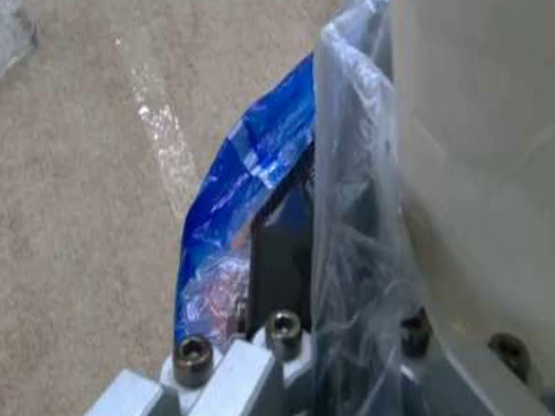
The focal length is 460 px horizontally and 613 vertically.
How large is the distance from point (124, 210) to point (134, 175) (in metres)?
0.04

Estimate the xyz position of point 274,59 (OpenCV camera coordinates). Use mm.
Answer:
(-4, -155, 639)

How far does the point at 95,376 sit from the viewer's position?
0.41 meters

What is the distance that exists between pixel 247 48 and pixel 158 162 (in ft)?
0.64

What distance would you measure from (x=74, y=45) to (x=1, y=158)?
147 millimetres

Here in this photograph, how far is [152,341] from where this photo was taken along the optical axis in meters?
0.44

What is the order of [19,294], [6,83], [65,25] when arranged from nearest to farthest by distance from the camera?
[19,294] → [6,83] → [65,25]

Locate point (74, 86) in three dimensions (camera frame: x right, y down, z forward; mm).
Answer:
(-239, -107, 537)

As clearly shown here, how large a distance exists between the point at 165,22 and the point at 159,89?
0.09m

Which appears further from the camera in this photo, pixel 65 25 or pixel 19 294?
pixel 65 25

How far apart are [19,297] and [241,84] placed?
323mm

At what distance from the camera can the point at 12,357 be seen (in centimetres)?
40.2

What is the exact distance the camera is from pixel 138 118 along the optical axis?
1.781 ft

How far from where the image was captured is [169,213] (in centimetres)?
50.2

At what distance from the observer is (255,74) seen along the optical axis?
2.030ft

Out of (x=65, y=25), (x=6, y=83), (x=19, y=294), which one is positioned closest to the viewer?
(x=19, y=294)

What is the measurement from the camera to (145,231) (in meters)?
0.48

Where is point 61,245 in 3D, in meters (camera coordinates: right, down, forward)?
(-0.217, 0.028, 0.456)

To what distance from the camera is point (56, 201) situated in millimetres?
473

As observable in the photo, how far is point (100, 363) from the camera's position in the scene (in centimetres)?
42.0

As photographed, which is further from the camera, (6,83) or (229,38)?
(229,38)

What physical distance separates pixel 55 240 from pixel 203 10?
0.32 m
